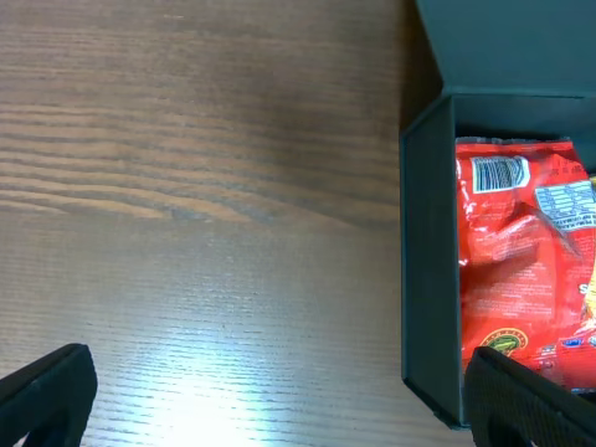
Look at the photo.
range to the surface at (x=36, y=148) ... 28.6cm
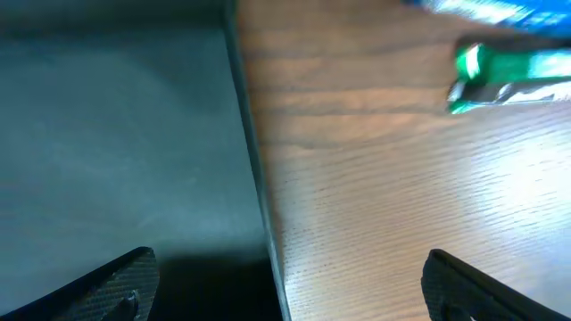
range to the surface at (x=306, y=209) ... 19.2cm
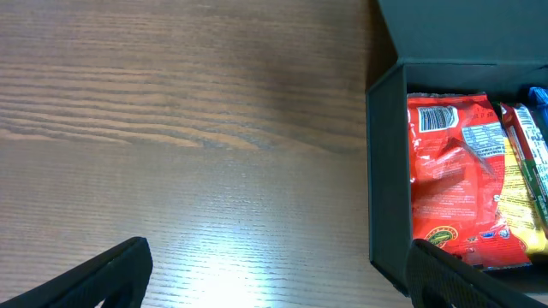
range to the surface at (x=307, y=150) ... 29.3cm
